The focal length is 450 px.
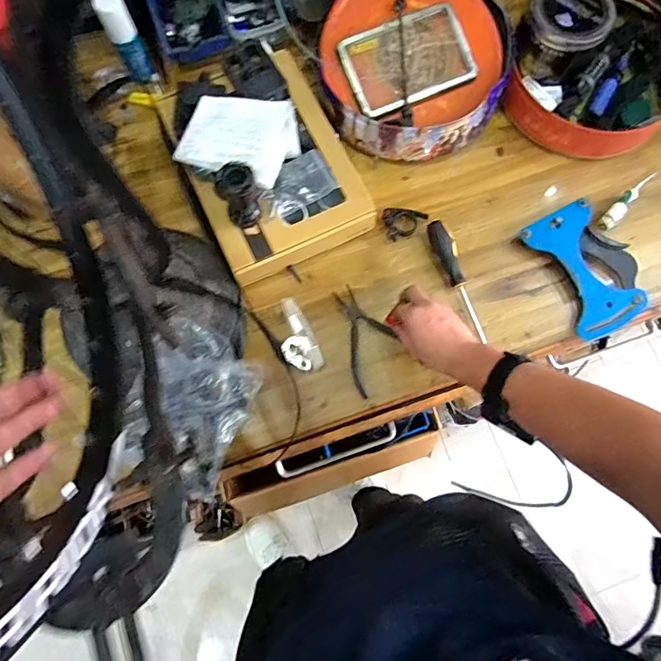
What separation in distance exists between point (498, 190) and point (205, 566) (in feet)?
4.147

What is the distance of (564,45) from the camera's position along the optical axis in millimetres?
666

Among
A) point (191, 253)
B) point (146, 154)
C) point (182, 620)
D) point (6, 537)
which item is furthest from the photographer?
point (182, 620)

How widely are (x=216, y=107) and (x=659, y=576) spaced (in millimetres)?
715

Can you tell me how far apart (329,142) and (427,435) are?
0.552 metres

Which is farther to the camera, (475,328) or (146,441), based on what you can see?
(475,328)

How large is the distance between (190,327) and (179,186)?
0.885ft

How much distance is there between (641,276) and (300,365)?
0.553 metres

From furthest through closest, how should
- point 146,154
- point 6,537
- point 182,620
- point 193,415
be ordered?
1. point 182,620
2. point 146,154
3. point 193,415
4. point 6,537

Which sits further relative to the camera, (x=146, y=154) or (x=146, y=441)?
(x=146, y=154)

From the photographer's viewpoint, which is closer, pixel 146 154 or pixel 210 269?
pixel 210 269

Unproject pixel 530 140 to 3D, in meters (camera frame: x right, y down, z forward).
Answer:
(0.320, -0.304, 0.724)

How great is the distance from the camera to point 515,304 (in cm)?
68.6

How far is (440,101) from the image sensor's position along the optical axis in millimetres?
681

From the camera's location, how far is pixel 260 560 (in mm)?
1266

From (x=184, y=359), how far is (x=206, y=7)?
569 mm

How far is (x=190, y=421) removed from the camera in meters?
0.594

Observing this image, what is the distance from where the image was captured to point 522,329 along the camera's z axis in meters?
0.677

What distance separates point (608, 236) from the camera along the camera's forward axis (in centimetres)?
68.3

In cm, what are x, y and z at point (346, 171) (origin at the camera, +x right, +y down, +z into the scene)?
(2.3, -23.0, 65.5)

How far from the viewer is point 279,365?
644mm

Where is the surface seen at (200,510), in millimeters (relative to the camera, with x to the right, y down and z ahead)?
(-361, 501, 1266)

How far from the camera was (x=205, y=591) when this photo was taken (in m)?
1.316
